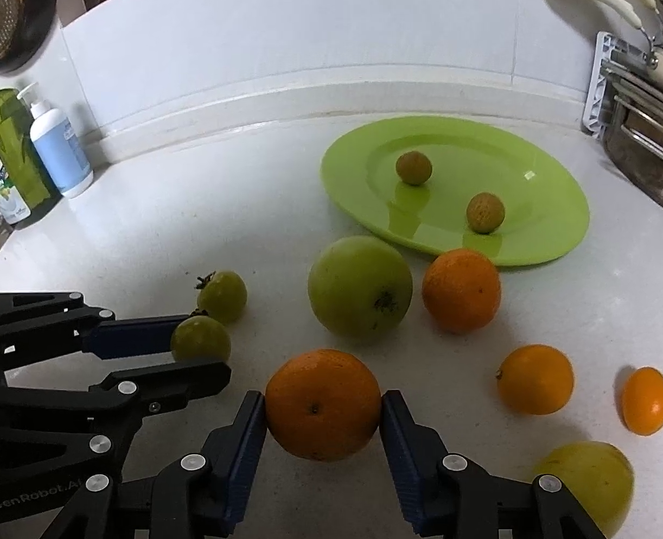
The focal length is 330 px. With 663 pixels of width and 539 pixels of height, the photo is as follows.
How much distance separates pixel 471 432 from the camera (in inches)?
5.01

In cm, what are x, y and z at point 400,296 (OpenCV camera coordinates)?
(3.1, 1.2, 14.7)

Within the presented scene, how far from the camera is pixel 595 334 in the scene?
0.151 metres

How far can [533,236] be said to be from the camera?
0.635 ft

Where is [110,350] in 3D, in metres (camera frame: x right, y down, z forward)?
(-0.102, 0.035, 0.127)

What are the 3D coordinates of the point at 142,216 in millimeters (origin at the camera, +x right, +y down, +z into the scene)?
(-181, -55, 283)

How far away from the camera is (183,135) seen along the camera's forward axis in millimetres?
401

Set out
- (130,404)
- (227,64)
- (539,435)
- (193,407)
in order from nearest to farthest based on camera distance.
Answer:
(130,404)
(539,435)
(193,407)
(227,64)

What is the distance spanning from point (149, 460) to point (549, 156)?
15.13 inches

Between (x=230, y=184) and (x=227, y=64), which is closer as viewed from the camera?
(x=230, y=184)

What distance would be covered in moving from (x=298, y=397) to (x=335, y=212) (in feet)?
0.550

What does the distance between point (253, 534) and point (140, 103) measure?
0.496m

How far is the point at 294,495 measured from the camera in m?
0.116

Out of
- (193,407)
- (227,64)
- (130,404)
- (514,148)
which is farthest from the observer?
(227,64)

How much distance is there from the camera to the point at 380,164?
280mm

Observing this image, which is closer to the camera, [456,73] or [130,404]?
[130,404]

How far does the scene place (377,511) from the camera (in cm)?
10.8

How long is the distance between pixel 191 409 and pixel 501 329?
0.554ft

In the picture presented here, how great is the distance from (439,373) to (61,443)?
0.518 feet

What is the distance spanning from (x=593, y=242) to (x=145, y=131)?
0.527 m

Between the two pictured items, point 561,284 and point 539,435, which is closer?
point 539,435

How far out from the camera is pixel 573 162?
0.294 meters

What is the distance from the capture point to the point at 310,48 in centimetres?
34.2
